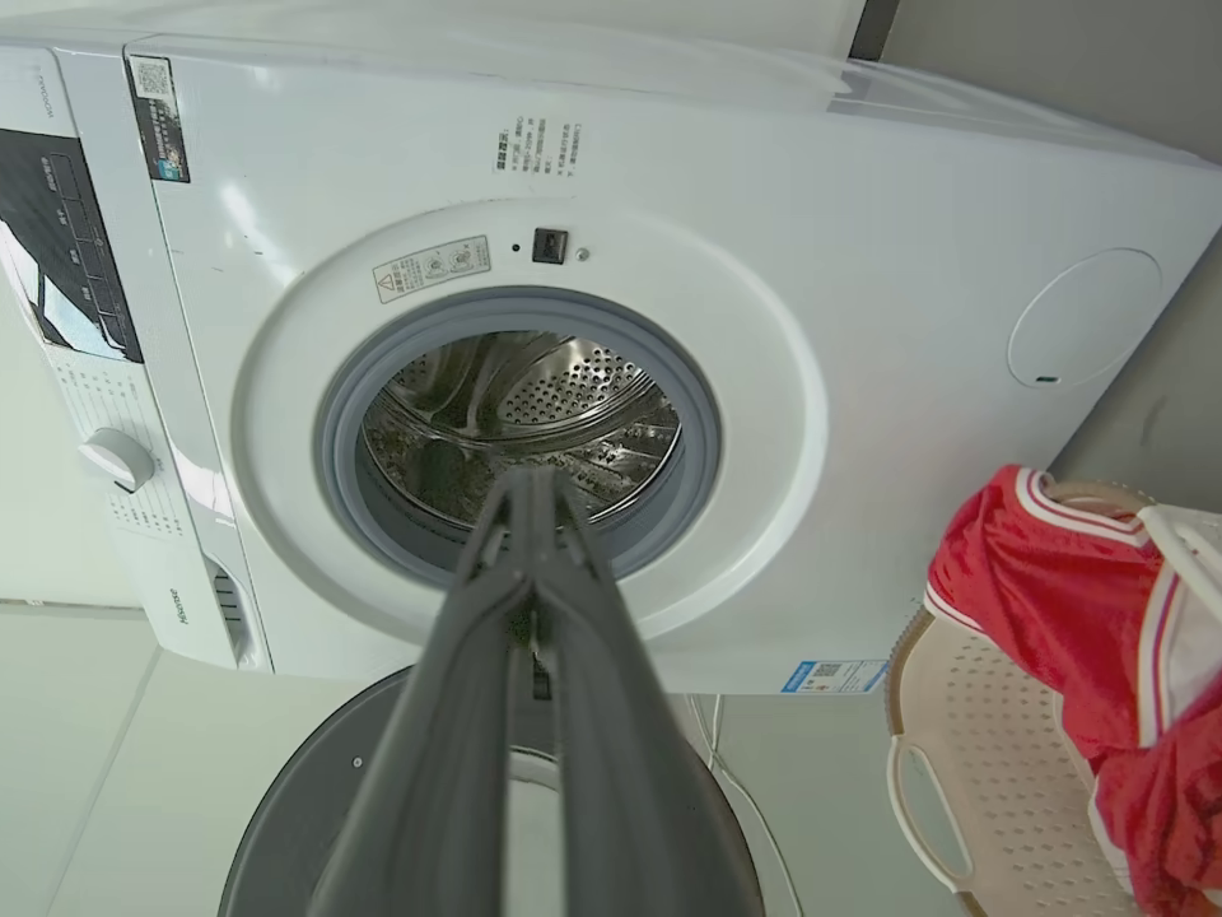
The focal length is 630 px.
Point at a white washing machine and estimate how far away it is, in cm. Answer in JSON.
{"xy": [423, 250], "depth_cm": 42.0}
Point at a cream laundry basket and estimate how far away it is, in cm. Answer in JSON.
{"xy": [971, 711], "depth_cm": 53.4}
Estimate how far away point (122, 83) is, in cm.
34.3
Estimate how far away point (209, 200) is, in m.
0.382
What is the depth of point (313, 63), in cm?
33.6
